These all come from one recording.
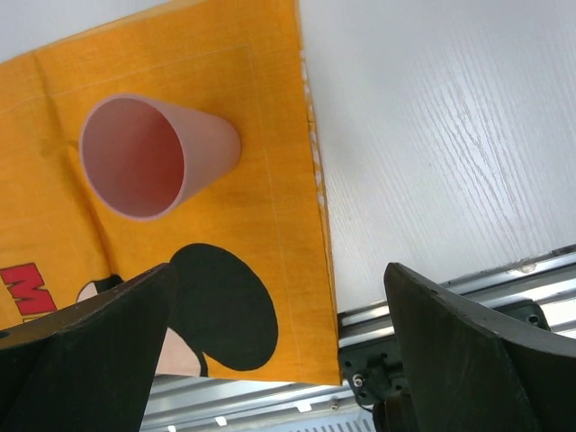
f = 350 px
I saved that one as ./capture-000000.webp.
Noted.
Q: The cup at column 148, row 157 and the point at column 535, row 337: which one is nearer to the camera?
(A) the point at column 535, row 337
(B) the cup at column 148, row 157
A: (A)
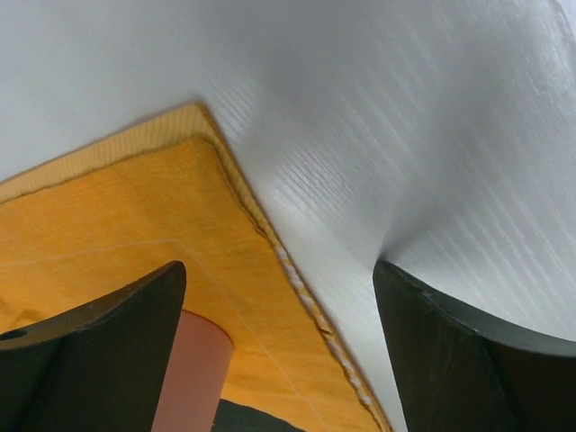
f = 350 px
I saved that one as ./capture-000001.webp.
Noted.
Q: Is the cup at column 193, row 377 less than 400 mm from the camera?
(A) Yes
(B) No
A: (A)
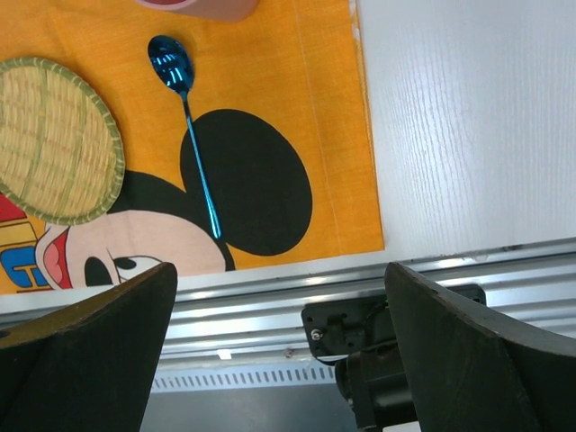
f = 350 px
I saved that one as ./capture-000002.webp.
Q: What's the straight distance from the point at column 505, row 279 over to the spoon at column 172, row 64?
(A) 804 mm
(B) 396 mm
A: (B)
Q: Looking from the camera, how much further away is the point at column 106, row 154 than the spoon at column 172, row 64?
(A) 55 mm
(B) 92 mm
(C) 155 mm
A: (A)
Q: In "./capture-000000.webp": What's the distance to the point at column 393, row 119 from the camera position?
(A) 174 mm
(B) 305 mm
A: (B)
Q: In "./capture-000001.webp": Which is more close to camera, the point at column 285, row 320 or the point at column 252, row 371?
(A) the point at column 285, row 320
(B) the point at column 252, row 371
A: (A)
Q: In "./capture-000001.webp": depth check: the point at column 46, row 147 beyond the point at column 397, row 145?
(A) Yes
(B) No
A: (A)
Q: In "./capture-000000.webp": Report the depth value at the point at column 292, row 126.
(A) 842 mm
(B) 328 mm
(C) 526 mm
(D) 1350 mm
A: (B)
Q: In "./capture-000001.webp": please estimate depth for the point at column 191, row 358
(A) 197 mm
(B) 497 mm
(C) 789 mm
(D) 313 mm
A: (A)
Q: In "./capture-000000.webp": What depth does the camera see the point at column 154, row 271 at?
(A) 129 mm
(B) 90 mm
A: (A)
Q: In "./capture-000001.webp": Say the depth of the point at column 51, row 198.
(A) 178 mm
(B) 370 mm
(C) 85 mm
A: (A)
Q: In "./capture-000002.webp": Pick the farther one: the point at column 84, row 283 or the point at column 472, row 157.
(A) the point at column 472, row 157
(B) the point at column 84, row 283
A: (B)
